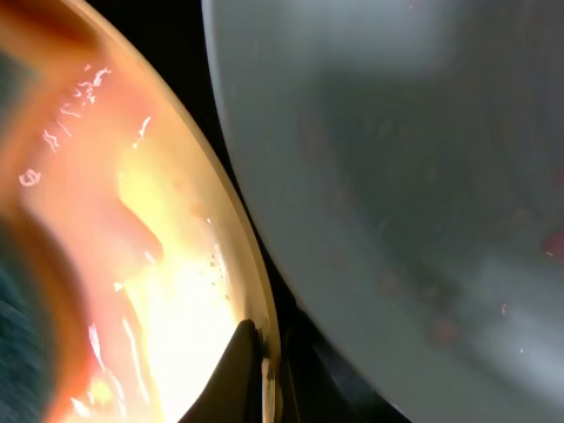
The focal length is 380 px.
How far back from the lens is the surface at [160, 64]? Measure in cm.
8.3 cm.
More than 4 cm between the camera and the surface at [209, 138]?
Yes.
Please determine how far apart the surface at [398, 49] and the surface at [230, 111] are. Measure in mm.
35 mm.
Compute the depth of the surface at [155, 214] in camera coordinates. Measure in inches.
3.7 in.
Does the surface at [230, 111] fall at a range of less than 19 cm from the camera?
Yes.
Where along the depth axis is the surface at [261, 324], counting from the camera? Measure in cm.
9.0 cm.
